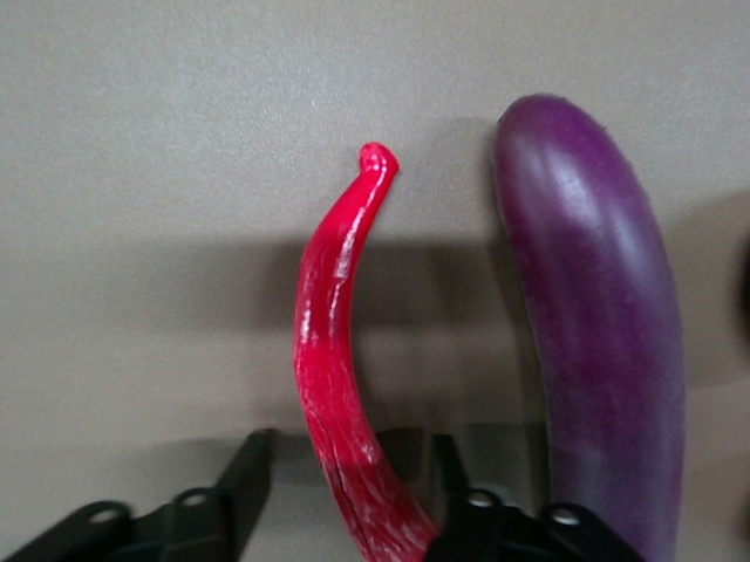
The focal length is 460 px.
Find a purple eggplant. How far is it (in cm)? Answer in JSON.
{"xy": [579, 223], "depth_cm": 11.4}
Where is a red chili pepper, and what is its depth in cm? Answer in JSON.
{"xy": [391, 529], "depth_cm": 14.3}
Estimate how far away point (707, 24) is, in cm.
13.7
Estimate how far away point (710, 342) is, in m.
0.16
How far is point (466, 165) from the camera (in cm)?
14.0
